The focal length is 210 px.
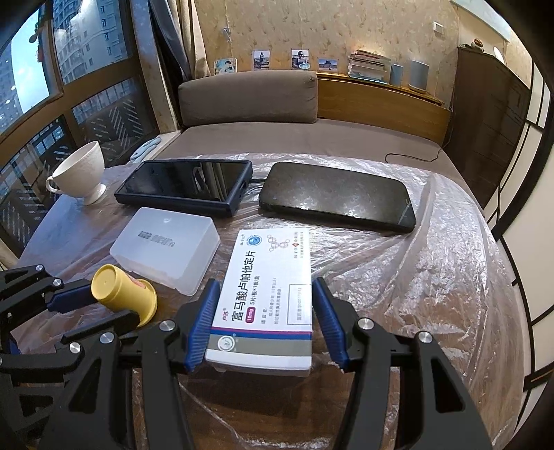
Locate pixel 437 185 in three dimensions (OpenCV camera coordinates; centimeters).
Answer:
(20.4, -5.9, 19.1)

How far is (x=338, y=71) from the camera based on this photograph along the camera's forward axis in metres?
1.03

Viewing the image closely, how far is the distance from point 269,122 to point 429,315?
4.286 ft

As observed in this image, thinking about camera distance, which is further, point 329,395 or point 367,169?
point 367,169

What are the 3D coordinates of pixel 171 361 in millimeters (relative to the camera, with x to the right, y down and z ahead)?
(-33, 43, 59)

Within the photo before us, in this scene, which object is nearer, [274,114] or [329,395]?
[329,395]

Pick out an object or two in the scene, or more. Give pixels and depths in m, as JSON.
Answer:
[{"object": "yellow cup", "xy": [118, 293], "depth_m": 0.095}, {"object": "white medicine box", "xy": [267, 298], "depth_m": 0.104}, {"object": "brown sofa", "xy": [249, 100], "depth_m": 1.088}, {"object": "table", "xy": [432, 277], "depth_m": 0.124}]

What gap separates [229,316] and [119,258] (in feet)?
0.33

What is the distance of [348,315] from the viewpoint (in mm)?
80

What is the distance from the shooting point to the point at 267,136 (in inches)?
40.97

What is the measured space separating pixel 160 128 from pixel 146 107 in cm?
20.5

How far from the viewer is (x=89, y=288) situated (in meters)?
0.10

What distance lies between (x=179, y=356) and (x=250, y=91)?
132.7 centimetres

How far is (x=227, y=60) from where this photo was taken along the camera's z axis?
1096 mm

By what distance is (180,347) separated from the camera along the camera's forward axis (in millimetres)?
67

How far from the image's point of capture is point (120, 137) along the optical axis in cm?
107.8

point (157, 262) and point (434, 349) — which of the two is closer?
point (434, 349)

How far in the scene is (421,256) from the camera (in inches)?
5.37
